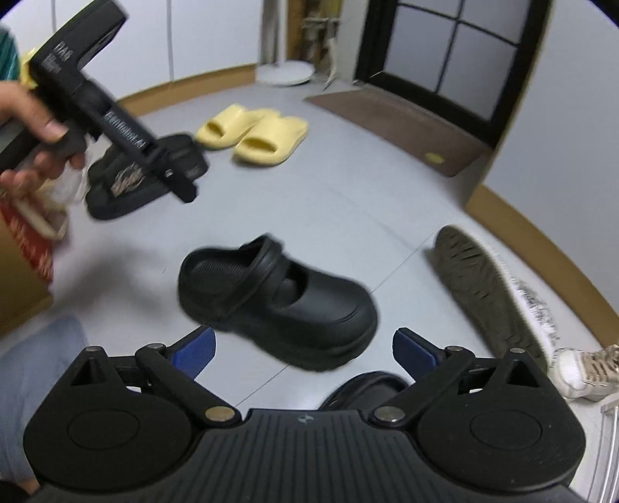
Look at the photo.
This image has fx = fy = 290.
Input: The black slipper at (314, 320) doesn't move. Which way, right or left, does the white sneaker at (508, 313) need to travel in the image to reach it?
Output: Left
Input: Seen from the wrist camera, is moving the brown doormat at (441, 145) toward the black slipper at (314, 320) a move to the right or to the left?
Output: Left
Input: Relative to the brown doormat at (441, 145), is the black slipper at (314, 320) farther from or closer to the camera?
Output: Closer
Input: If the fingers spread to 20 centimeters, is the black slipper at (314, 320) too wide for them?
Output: No
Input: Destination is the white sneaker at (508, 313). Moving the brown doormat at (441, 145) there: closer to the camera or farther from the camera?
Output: Closer
